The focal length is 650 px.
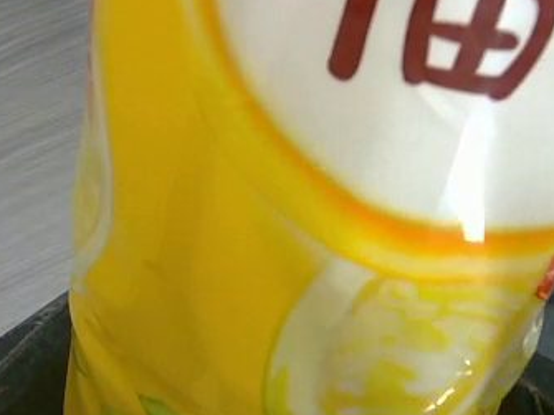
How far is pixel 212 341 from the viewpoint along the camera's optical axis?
0.241ft

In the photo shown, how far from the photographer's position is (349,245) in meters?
0.066

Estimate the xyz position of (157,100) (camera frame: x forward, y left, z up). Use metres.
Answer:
(0.066, 0.012, 0.011)

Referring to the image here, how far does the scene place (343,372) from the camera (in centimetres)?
7.2

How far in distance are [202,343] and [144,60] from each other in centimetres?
3.2

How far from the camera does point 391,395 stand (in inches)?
2.89

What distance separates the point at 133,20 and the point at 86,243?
0.029 meters

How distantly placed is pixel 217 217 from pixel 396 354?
25 millimetres

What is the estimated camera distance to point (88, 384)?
0.289 ft

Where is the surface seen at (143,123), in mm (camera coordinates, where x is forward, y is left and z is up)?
(68, 14, 9)

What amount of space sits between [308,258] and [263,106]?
16 mm

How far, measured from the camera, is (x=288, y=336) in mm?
71

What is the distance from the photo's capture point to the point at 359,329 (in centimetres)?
7.0

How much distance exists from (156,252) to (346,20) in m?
0.033

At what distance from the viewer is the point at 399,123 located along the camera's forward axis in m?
0.061

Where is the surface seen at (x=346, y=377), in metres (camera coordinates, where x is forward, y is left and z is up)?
(0.072, -0.008, -0.019)

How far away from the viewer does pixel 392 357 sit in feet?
0.234
